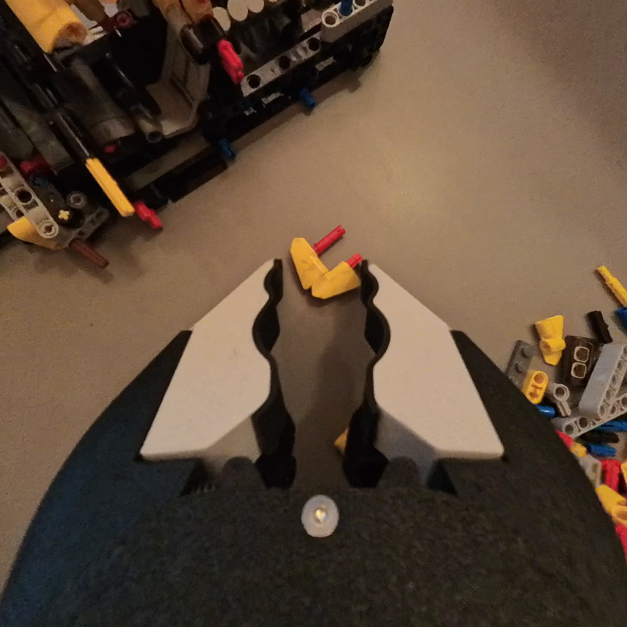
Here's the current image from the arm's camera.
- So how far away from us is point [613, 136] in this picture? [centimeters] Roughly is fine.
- About 16 cm.
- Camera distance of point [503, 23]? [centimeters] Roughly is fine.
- About 16 cm.
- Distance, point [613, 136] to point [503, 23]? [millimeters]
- About 86 mm.
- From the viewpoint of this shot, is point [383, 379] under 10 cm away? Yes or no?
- Yes.
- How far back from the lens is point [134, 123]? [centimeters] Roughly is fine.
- About 13 cm.
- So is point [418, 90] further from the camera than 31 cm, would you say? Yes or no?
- No.
